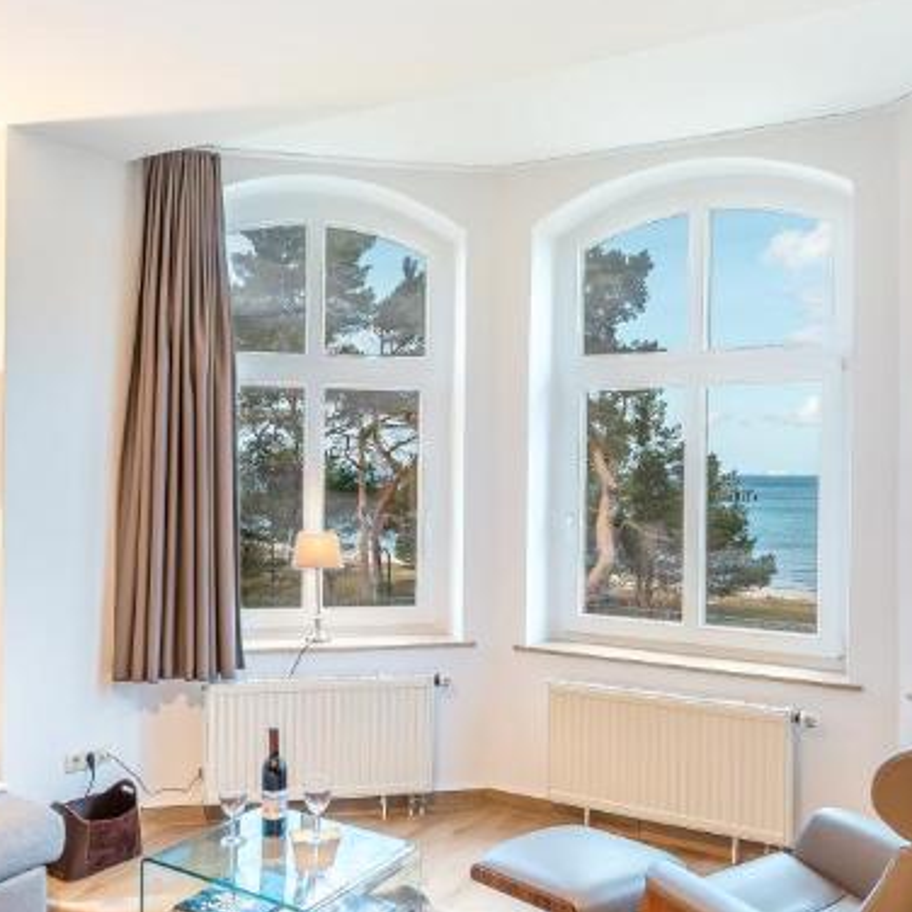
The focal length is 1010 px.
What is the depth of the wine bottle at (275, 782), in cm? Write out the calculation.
Opposite edges: (274, 726), (273, 838)
True span ≈ 33.0 cm
Apparent span = √((274 − 273)² + (838 − 726)²) = 112 px
Distance = focal length × true span ÷ apparent span = 1010 × 33.0 ÷ 112 = 297.6 cm
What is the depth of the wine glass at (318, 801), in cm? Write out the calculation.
Opposite edges: (315, 769), (321, 839)
True span ≈ 19.9 cm
Apparent span = √((321 − 315)² + (839 − 769)²) = 70 px
Distance = focal length × true span ÷ apparent span = 1010 × 19.9 ÷ 70 = 287.1 cm
